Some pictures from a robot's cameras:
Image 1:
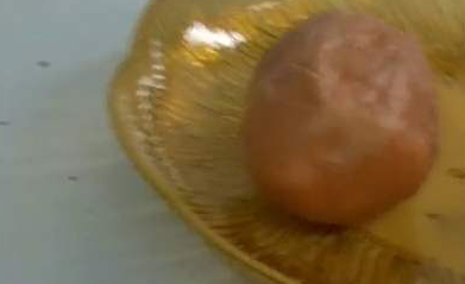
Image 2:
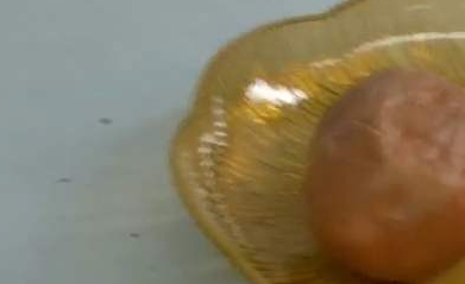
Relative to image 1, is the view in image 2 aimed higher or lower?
higher
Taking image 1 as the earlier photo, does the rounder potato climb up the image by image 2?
no
